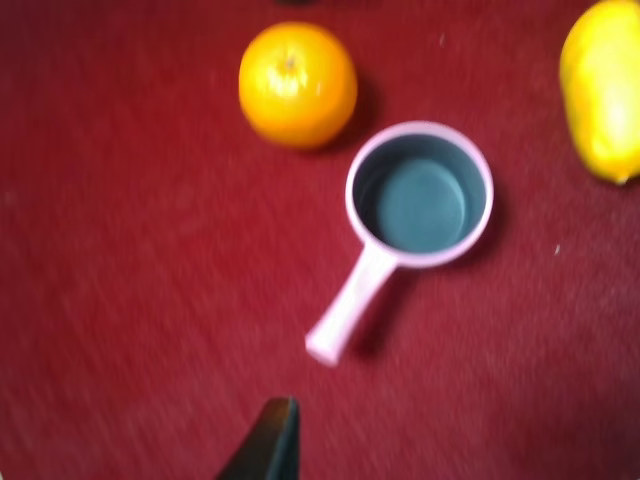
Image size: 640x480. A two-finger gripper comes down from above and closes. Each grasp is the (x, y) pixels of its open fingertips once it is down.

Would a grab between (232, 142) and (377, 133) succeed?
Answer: No

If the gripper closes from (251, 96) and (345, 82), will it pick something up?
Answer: No

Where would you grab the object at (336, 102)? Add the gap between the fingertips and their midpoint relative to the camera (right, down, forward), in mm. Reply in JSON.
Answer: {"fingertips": [[226, 101], [370, 77]], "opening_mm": 90, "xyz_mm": [-17, -95, 377]}

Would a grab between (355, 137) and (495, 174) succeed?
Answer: No

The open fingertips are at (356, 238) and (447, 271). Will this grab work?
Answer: No

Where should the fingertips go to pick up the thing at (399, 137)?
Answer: [[330, 237], [476, 270]]

